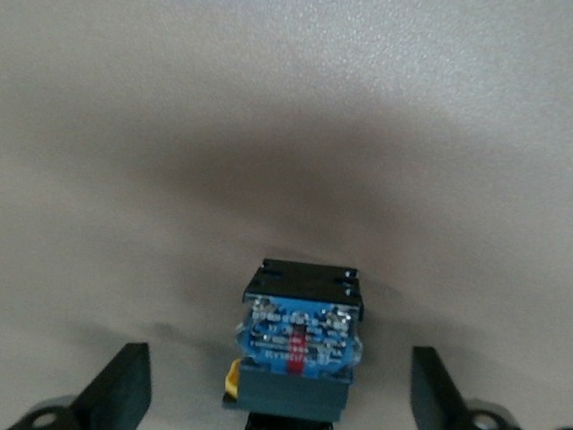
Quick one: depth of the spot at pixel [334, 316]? roughly 12.9 centimeters
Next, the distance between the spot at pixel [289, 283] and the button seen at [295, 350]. roughly 2.0 centimeters
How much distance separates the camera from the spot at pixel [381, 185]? roughly 14.4 centimeters
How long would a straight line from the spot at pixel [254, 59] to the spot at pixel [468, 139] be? roughly 7.1 centimeters
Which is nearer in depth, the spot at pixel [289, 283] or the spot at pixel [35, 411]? the spot at pixel [35, 411]
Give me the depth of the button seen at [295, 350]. roughly 13.0 centimeters
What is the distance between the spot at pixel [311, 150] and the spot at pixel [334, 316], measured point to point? roughly 5.1 centimeters
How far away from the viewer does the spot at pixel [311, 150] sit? roughly 14.4 centimeters
